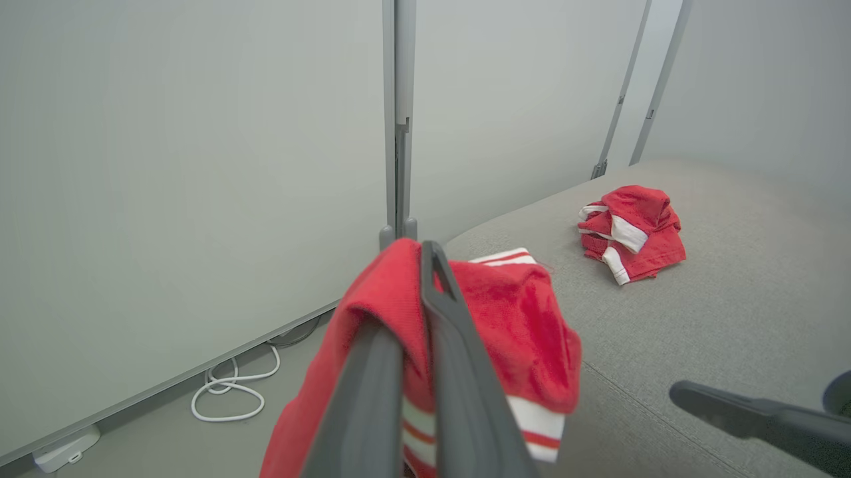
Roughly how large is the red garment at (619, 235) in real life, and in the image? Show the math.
Actual size: about 15.4 cm
Edge pixels: (583, 244), (679, 222)
Size in the image = sqrt((679 - 583)^2 + (244 - 222)^2) = 98 px
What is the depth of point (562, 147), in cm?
117.7
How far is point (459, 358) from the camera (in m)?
0.06
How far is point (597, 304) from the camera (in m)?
0.42
